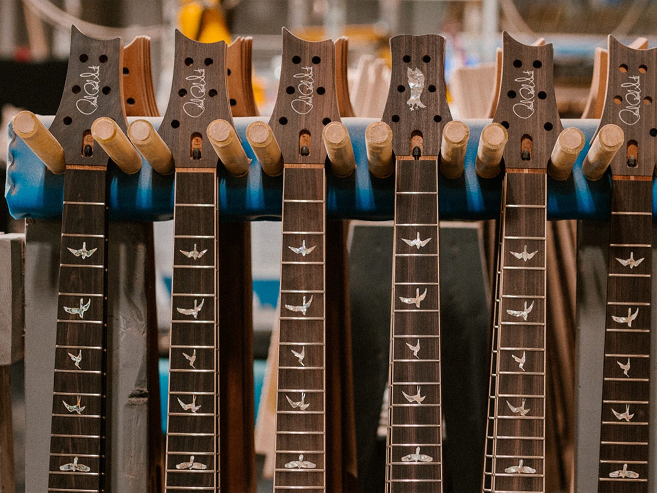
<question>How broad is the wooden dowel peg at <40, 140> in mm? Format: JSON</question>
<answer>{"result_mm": 25}</answer>
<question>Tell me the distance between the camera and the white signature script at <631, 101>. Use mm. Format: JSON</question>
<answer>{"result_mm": 1058}</answer>
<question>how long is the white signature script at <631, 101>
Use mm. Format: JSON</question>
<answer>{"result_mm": 51}</answer>
